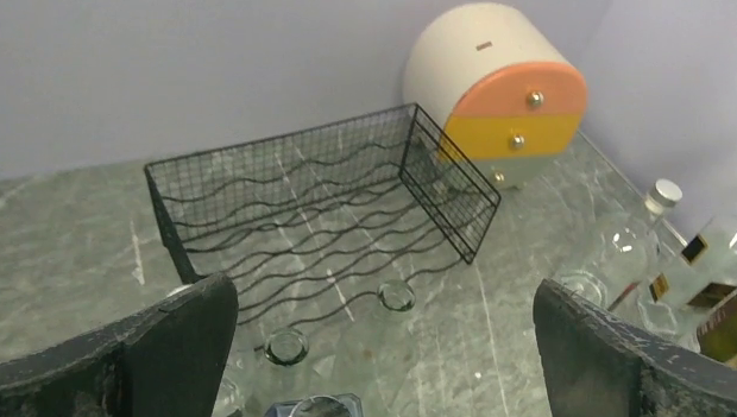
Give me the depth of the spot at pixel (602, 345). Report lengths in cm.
approx. 9.6 centimeters
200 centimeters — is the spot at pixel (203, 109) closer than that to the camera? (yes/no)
yes
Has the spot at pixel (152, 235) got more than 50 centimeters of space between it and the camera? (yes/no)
yes
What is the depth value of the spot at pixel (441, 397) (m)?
approx. 0.600 meters
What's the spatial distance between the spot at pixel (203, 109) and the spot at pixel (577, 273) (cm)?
approx. 60.8 centimeters
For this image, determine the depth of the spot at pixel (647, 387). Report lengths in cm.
approx. 7.9 centimeters
